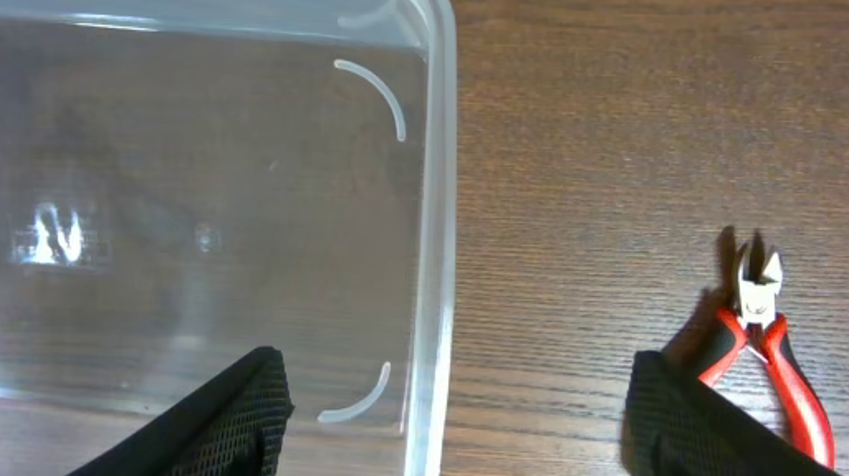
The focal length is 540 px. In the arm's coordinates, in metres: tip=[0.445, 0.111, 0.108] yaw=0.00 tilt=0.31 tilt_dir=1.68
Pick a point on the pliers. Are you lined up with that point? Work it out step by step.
Pliers: at (748, 323)
Spot straight below the gripper: (454, 334)
Error right in the image ~ 0.108 m
Error up in the image ~ -0.031 m, after correcting for the viewing angle (in raw pixels, the point is above the landing spot)
Image right, in the arm's axes = (cos(yaw), sin(yaw)) = (cos(0.00), sin(0.00)) = (1.000, 0.000)
Image up, in the arm's axes = (-sin(yaw), cos(yaw)) = (0.000, 1.000)
Move = error right * image right + error up * image up = 0.108 * (1.000, 0.000) + (-0.031) * (0.000, 1.000) = (0.108, -0.031) m
New position = tip + move = (0.445, 0.111) + (0.108, -0.031) = (0.553, 0.080) m
Length of the move = sqrt(0.108**2 + (-0.031)**2) = 0.112 m
Lined up (within 0.02 m)? 0.112 >= 0.02, so no
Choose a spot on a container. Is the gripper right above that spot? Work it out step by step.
Container: at (194, 61)
Spot straight below the gripper: (454, 334)
Error right in the image ~ -0.105 m
Error up in the image ~ 0.065 m
Image right, in the arm's axes = (cos(yaw), sin(yaw)) = (cos(0.00), sin(0.00)) = (1.000, 0.000)
Image up, in the arm's axes = (-sin(yaw), cos(yaw)) = (0.000, 1.000)
Move = error right * image right + error up * image up = -0.105 * (1.000, 0.000) + 0.065 * (0.000, 1.000) = (-0.105, 0.065) m
New position = tip + move = (0.445, 0.111) + (-0.105, 0.065) = (0.340, 0.176) m
Length of the move = sqrt((-0.105)**2 + 0.065**2) = 0.123 m
Lined up (within 0.02 m)? 0.123 >= 0.02, so no
